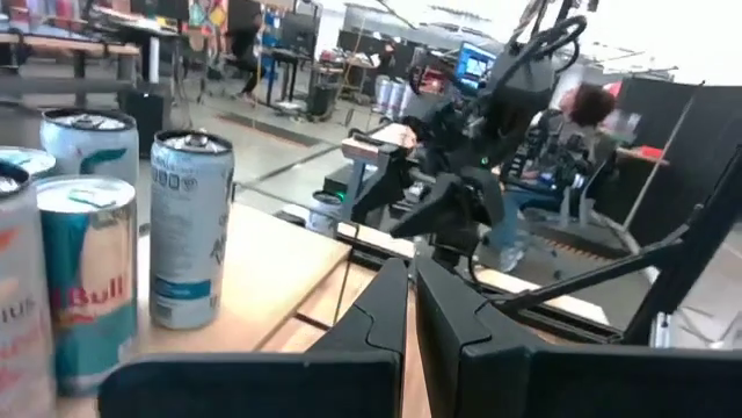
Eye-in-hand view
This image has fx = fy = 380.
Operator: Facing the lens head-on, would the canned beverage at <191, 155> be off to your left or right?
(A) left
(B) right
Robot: (B) right
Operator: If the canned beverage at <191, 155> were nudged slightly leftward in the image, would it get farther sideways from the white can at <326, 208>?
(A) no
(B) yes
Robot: (B) yes
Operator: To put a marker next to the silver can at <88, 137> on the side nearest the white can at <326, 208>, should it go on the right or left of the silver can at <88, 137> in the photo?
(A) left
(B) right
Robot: (B) right
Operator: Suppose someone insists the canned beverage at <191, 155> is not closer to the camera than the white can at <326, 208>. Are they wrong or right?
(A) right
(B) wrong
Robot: (B) wrong
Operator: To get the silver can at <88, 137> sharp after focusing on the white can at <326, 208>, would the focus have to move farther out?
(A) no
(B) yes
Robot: (A) no
